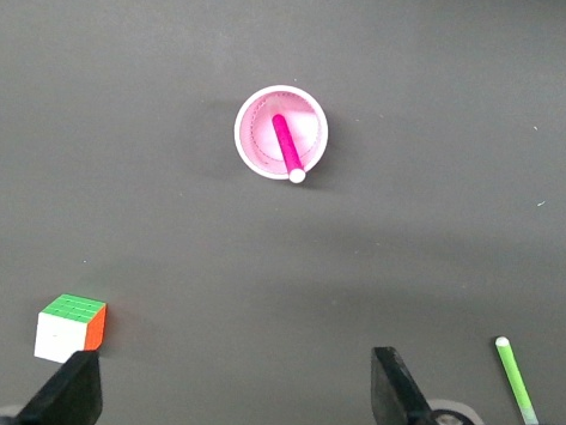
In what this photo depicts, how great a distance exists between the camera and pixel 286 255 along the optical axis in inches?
22.60

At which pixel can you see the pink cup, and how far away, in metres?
(257,133), 0.534 metres

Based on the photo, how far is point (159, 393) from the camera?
62.7 centimetres

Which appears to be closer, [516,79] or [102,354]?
[516,79]

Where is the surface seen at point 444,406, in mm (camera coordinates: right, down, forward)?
(208, 250, 608)

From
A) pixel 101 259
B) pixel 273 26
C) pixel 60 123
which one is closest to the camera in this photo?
pixel 273 26

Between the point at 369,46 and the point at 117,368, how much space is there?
52.0 cm

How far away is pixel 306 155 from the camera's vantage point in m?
0.518

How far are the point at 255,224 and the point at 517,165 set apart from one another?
311 mm

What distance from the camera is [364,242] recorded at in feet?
1.855

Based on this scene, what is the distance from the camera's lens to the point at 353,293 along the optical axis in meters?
0.580

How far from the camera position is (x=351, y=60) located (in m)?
0.518

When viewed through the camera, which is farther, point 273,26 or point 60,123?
point 60,123

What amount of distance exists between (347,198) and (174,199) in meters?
0.210

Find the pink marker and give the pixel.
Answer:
(287,145)

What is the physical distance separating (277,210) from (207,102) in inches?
5.96

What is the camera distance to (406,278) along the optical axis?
1.878ft

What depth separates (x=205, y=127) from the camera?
0.543 meters

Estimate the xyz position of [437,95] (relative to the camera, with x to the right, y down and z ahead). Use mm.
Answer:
(173, -132, 523)
